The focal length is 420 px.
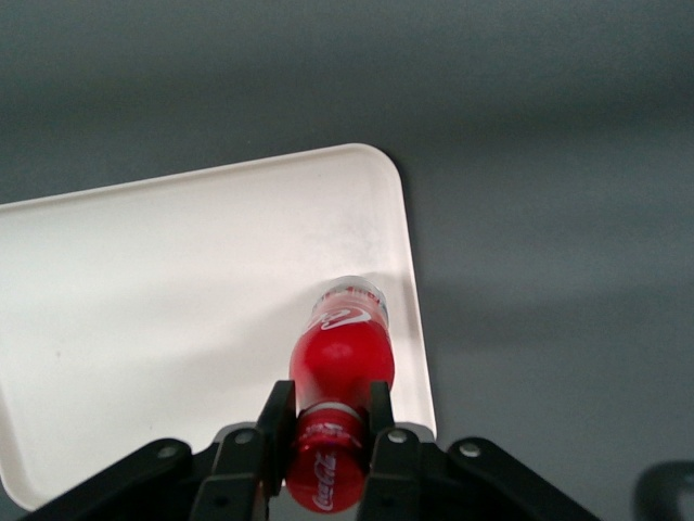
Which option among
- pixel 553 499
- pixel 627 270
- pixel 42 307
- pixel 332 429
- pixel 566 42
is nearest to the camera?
pixel 553 499

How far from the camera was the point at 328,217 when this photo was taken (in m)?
0.32

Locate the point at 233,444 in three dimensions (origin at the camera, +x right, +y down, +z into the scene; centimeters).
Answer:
(-3.0, 4.6, 10.5)

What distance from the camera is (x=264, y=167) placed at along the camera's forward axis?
0.32 metres

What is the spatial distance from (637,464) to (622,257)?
0.18 meters

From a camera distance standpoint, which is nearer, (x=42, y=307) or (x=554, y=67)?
(x=554, y=67)

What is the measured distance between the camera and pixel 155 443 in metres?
0.10

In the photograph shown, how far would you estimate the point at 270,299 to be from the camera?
33.6cm

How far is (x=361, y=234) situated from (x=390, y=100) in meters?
0.10

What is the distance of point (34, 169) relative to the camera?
0.33 m

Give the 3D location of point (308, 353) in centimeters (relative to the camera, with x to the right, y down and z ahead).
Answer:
(-1.9, 4.0, 18.3)

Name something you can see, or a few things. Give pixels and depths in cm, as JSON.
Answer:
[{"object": "bottle", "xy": [338, 359], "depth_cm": 17.7}]

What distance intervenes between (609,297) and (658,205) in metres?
0.08

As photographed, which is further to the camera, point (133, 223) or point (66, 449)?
point (66, 449)

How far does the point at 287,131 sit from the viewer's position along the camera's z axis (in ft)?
1.04

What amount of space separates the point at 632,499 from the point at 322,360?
1.125ft

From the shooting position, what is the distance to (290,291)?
33.4 centimetres

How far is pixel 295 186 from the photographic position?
32.1 cm
